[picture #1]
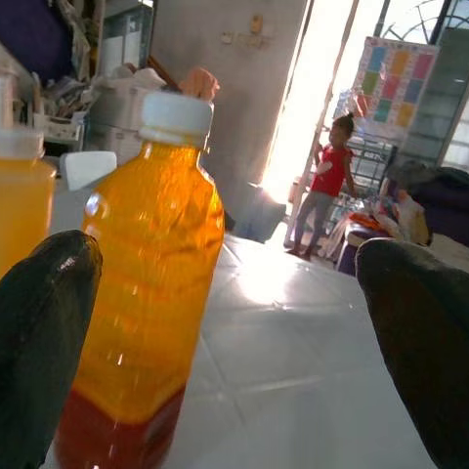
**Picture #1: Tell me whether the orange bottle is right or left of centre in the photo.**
left

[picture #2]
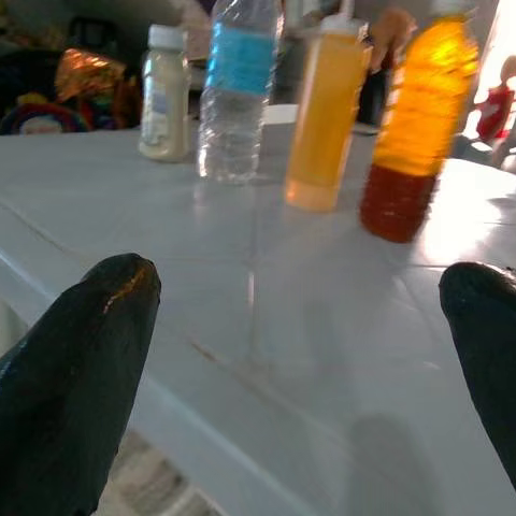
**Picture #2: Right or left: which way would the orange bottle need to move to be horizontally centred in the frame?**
left

